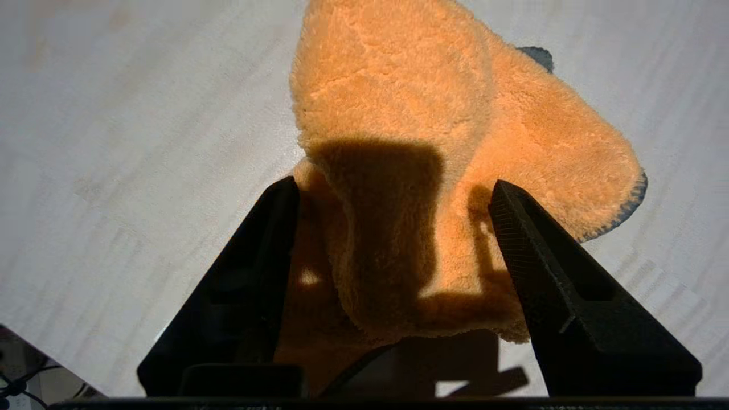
Operator: Give me the range from the camera to the surface at x=570, y=265. Give it in centimeters.
Robot: approx. 8.7 cm
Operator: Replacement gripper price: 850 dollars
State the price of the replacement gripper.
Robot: 850 dollars
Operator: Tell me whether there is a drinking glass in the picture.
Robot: No, there is no drinking glass in the picture.
Operator: If you measured from the camera, would the surface at x=502, y=150 or the surface at x=634, y=284 be closer?
Robot: the surface at x=502, y=150
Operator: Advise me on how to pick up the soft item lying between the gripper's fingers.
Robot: Pinch a raised fold of the fabric between the fingers and lift it slowly so it doesn't slip.
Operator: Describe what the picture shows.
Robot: A crumpled, fluffy orange cloth with some grey edging lies on a pale surface between two black gripper fingers, with strong light and dark shadows falling across it.
Operator: am i right that the cloth seen at x=410, y=142 is further from camera than the surface at x=635, y=88
Yes or no?
Robot: no
Operator: What is the depth value of the surface at x=84, y=326 (centimeters)?
Robot: approx. 17.9 cm
